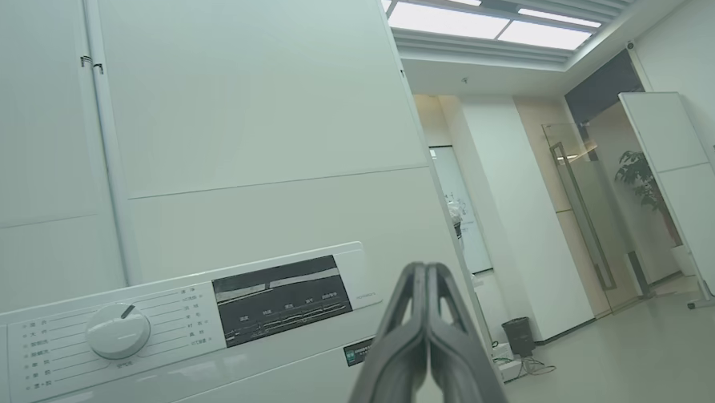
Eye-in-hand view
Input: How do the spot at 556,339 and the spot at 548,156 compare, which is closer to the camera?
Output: The spot at 556,339.
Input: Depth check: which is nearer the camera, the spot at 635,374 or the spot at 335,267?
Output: The spot at 335,267.
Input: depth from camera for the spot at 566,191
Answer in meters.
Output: About 3.70 m.
